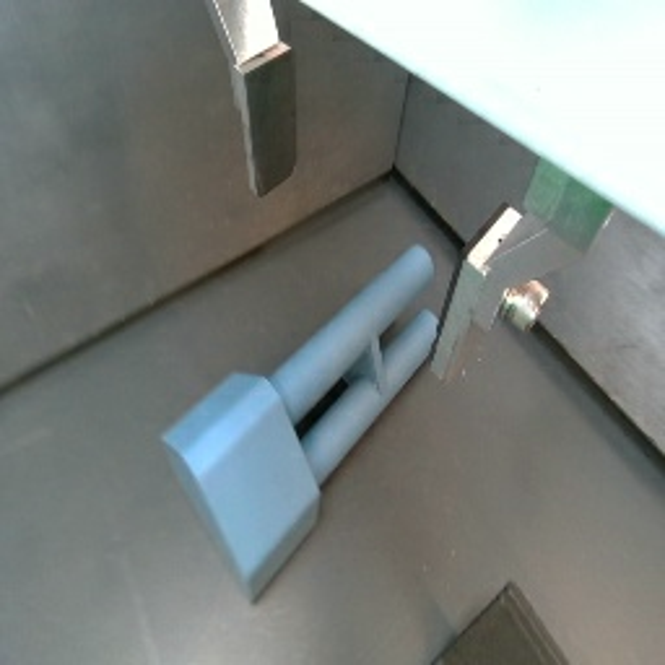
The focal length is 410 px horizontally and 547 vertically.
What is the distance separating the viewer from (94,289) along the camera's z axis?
23.6 centimetres

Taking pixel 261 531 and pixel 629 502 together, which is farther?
pixel 629 502

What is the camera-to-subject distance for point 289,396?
17.6cm

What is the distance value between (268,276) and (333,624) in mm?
162

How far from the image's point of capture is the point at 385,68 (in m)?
0.31

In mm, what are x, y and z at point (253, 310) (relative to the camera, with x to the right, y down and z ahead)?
(-46, -12, 261)

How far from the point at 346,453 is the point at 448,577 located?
0.213 ft

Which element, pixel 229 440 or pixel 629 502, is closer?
pixel 229 440

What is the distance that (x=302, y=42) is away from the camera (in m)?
0.28

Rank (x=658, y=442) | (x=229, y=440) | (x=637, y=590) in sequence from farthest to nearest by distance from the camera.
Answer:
(x=658, y=442), (x=637, y=590), (x=229, y=440)

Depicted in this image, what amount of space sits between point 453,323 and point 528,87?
0.07 m

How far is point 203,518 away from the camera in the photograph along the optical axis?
7.39 inches

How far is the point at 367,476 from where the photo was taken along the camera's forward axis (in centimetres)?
21.4

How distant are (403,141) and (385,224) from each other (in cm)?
5.8

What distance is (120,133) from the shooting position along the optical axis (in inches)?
9.17

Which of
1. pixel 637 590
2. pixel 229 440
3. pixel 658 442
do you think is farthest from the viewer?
pixel 658 442

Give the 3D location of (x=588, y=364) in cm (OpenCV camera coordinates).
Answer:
(15.5, 1.3, 23.6)

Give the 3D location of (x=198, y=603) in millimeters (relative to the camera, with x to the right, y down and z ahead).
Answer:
(-57, 92, 183)

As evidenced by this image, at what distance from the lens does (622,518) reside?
209 millimetres

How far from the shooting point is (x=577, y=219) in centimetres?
9.4

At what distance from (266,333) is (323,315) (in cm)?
3.7

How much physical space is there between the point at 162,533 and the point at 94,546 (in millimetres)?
31

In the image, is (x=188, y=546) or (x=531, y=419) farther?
(x=531, y=419)
